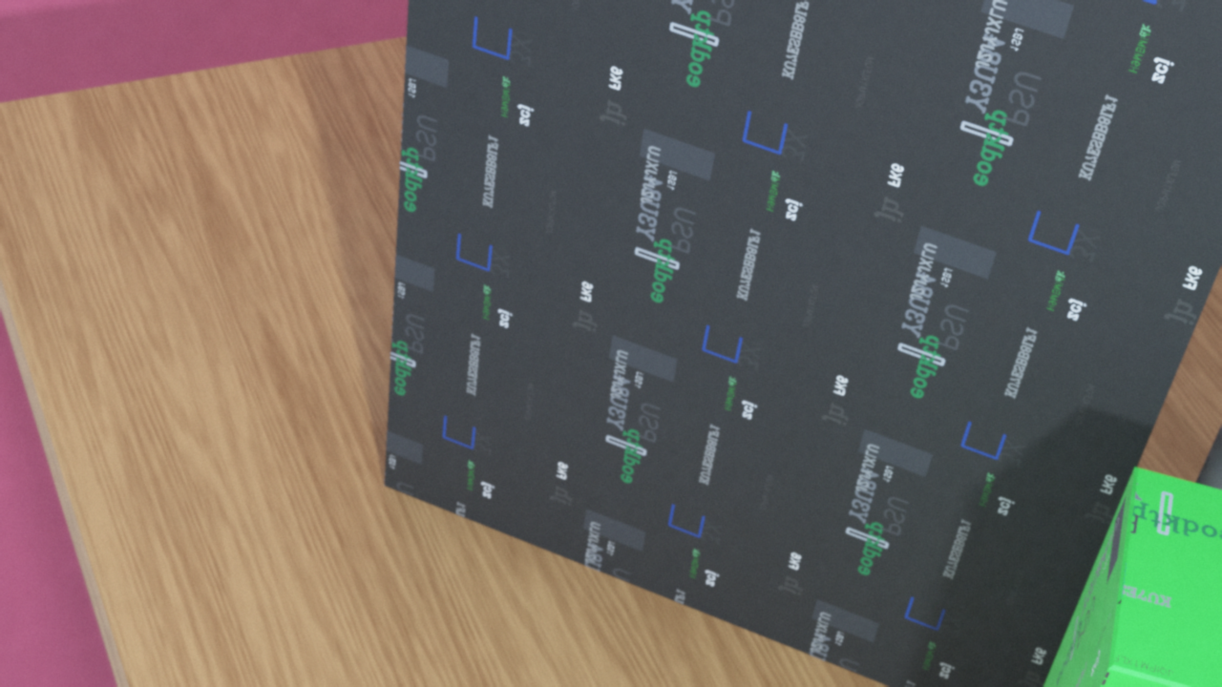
Ranking the point at 1086,560 and the point at 219,390 by depth, the farther comes out as the point at 219,390.
Measured from the camera, the point at 670,490 is 65.2 centimetres away.
As the crow flies, the point at 779,433 to the point at 924,638 is 8.4 centimetres.
The straight-line distance between the point at 1086,560 and the point at 231,20 is 61.0 centimetres.
The distance between the camera and the point at 231,20 comes out to 107.4 centimetres.
Measured in 3D, the distance from the point at 219,390 to the point at 670,490 is 17.0 centimetres.
From the viewpoint of this photo, the point at 746,505 is 64.3 centimetres away.
The point at 924,638 appears at a camera distance of 65.0 centimetres.
